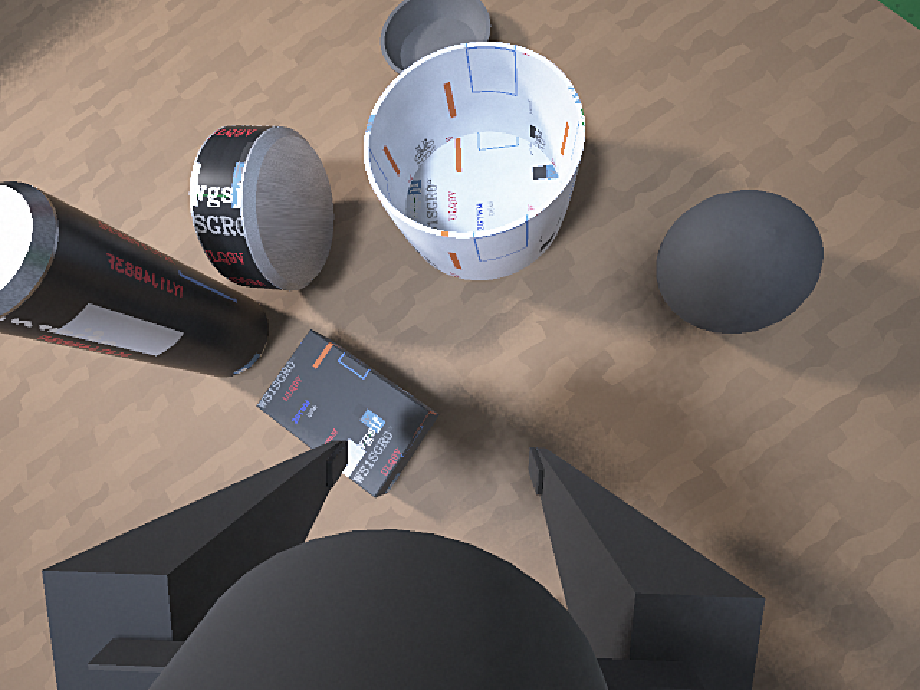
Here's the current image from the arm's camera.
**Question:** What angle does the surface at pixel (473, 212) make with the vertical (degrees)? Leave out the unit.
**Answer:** 90

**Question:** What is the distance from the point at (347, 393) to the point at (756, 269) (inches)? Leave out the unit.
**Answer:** 7.8

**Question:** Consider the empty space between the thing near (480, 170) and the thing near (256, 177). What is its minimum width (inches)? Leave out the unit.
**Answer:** 1.5

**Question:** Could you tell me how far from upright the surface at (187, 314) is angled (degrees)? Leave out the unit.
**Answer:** 0

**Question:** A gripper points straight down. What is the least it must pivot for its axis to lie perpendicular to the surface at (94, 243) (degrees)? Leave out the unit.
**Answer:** 90

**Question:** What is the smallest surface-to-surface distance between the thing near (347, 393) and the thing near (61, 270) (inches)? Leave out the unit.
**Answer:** 1.1

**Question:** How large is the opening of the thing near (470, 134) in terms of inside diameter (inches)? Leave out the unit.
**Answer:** 4.0

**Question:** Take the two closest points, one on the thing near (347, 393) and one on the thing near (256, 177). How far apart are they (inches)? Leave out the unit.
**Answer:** 0.9

